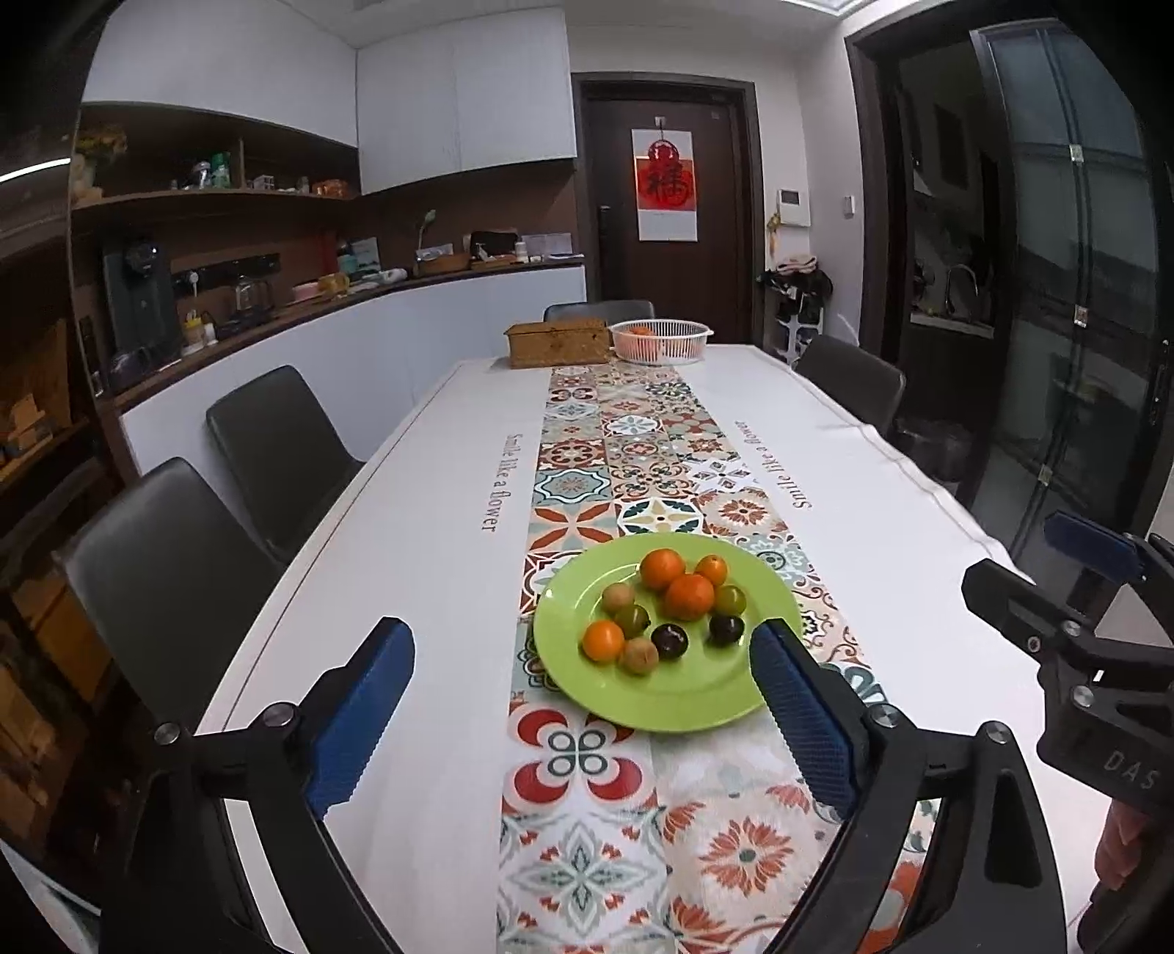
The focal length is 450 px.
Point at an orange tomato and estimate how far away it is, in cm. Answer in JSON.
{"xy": [662, 568], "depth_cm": 37.6}
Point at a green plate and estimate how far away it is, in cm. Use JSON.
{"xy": [706, 687], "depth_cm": 30.2}
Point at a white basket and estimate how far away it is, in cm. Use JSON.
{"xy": [674, 343], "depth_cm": 105.3}
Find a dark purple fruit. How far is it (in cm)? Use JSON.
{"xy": [670, 641], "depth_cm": 31.9}
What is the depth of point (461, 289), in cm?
184.3
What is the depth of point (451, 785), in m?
0.25
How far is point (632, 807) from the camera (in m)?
0.23
